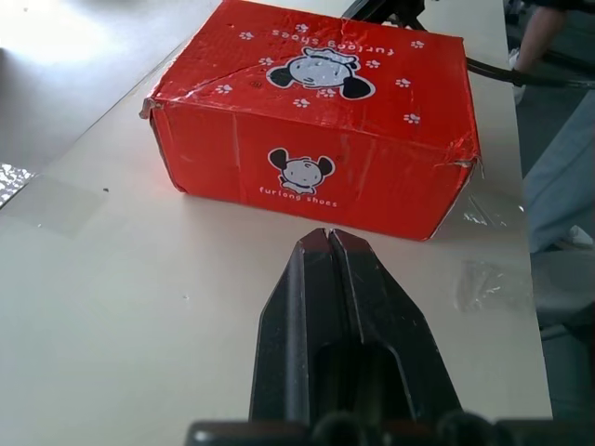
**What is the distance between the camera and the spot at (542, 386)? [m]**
0.210 metres

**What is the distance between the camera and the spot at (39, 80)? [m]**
0.348 metres

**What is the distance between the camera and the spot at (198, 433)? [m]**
0.051 metres

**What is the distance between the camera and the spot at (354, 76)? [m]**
0.243 metres

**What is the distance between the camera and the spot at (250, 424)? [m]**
0.051 metres

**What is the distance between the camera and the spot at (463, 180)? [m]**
0.212 metres

